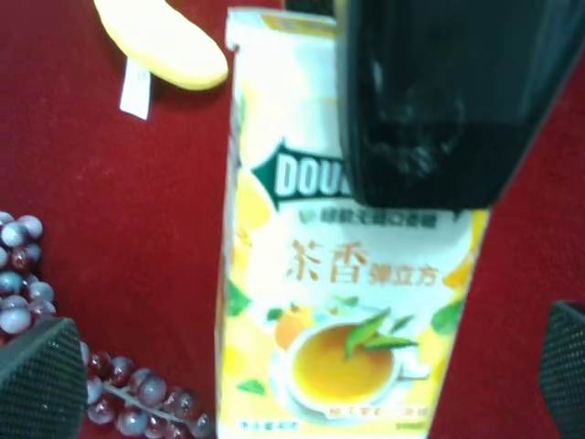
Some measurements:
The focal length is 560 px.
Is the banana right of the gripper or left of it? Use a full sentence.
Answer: The banana lies to the gripper's left.
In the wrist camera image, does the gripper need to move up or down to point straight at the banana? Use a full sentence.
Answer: For the jaws to point directly at the banana, the camera frame direction is up.
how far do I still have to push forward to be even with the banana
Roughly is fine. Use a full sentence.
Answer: The fingertips would come level with the banana after a forward move of 30 cm.
